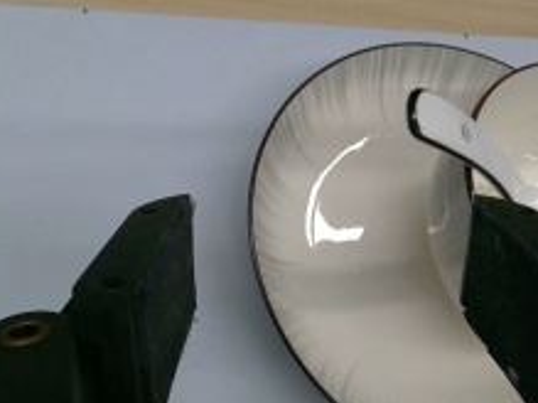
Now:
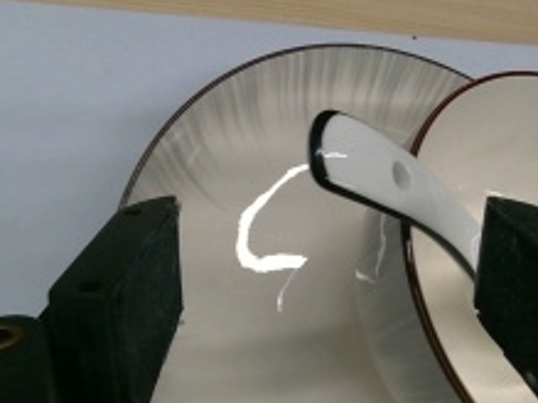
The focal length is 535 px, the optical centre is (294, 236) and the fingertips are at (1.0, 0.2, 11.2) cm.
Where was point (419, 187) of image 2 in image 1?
[479, 142]
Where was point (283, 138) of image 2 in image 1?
[363, 117]
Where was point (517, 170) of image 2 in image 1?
out of view
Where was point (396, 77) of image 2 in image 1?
[453, 68]
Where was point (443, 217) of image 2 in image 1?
[496, 167]
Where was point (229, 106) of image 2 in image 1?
[326, 92]
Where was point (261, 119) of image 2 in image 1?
[347, 102]
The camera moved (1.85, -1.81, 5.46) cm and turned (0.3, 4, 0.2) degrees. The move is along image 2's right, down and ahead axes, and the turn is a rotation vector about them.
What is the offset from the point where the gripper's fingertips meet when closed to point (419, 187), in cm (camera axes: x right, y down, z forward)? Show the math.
In image 1: (479, 142)
Lens distortion: small
Corrected for the turn = (479, 142) rotated by (-0.3, -4, -0.2) degrees = (438, 146)
Disparity in y = 146 − 187 = -41 px
Pixels from centre = 146 − 236 = -90 px
Depth = (focal length × move down − pixels from centre × move ahead) / disparity = (535 × (-1.81) − (-90) × 5.46) / (-41) = (-968.35 − (-491.4)) / (-41) = -476.95 / (-41) = 11.6 cm
Right of the camera = (x − centre x) × depth / focal length = (419 − 294) × 11.6 / 535 = 2.7 cm
Down from the camera = (y − centre y) × depth / focal length = (187 − 236) × 11.6 / 535 = -1.1 cm
Offset = (right, down, depth) − fingertips = (2.7, -1.1, 11.6) − (1.0, 0.2, 11.2) = (1.7, -1.3, 0.4) cm
Between the fingers? maybe
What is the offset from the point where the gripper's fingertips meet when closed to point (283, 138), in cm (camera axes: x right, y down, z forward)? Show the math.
In image 1: (363, 117)
Lens distortion: small
Corrected for the turn = (363, 117) rotated by (-0.3, -4, -0.2) degrees = (325, 121)
Disparity in x = 325 − 283 = 42 px
Pixels from centre = 325 − 294 = 31 px
Depth = (focal length × move right − pixels from centre × move ahead) / disparity = (535 × 1.85 − 31 × 5.46) / 42 = (989.75 − 169.26) / 42 = 820.49 / 42 = 19.5 cm
Right of the camera = (x − centre x) × depth / focal length = (283 − 294) × 19.5 / 535 = -0.4 cm
Down from the camera = (y − centre y) × depth / focal length = (138 − 236) × 19.5 / 535 = -3.6 cm
Offset = (right, down, depth) − fingertips = (-0.4, -3.6, 19.5) − (1.0, 0.2, 11.2) = (-1.4, -3.8, 8.3) cm
Between the fingers? no
